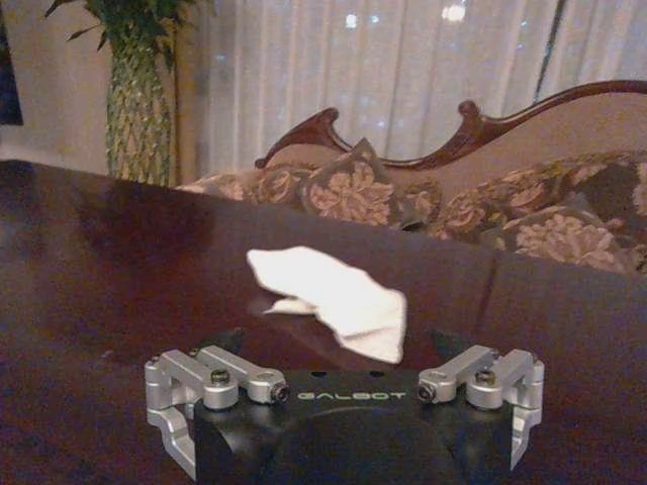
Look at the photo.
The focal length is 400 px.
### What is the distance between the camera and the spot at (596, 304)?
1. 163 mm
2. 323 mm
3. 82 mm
2

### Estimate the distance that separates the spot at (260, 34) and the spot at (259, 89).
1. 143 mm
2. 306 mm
2

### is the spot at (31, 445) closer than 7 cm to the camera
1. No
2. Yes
1

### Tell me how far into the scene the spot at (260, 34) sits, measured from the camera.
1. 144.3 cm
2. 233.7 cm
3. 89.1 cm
2

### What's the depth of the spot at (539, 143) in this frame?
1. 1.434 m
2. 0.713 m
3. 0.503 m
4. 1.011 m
1

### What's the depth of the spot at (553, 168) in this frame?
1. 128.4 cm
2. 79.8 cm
1

